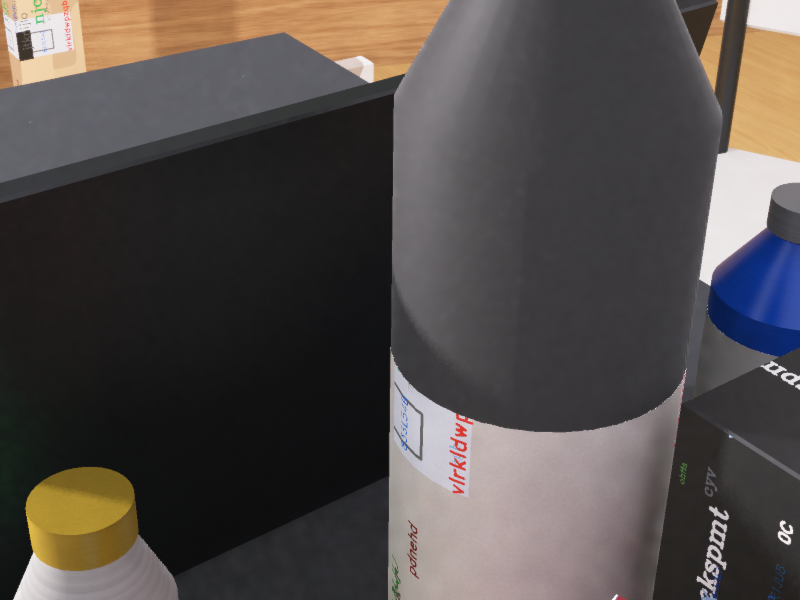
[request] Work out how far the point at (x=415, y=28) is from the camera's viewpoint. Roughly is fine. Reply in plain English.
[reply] Its depth is about 325 cm.
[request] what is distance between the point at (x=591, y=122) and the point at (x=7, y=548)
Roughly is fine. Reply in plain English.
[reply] Close to 26 cm.
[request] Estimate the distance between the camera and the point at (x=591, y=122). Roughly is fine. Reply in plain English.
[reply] That's 32 cm.
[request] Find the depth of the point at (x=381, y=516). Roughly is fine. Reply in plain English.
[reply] Estimated at 57 cm.
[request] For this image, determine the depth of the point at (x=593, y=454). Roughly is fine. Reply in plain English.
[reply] Estimated at 37 cm.
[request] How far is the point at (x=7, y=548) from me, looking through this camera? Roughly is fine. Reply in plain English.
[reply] It's 46 cm away.
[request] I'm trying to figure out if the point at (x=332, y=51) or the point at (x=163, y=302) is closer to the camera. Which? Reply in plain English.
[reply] The nearer one is the point at (x=163, y=302).
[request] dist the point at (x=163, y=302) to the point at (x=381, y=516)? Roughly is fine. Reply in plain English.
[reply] They're about 18 cm apart.
